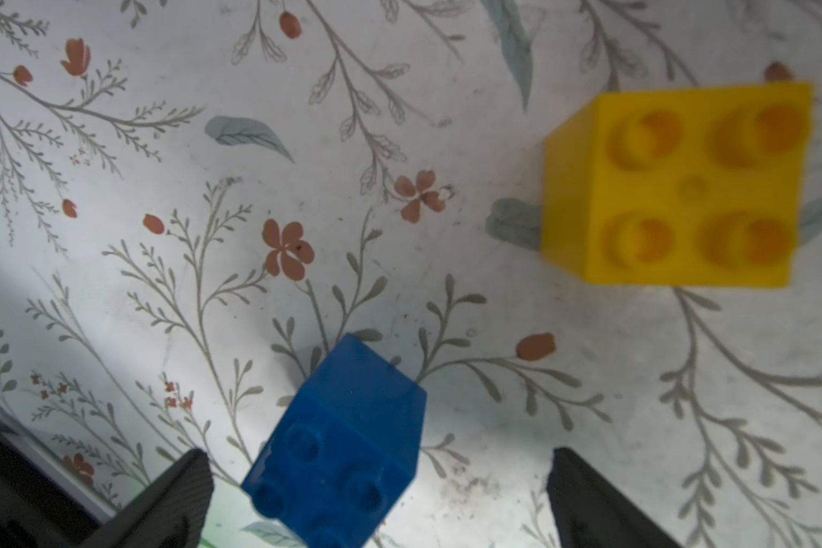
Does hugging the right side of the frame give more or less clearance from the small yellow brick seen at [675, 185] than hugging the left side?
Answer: less
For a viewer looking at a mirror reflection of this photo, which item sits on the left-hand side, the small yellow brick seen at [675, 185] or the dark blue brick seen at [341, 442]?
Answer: the small yellow brick
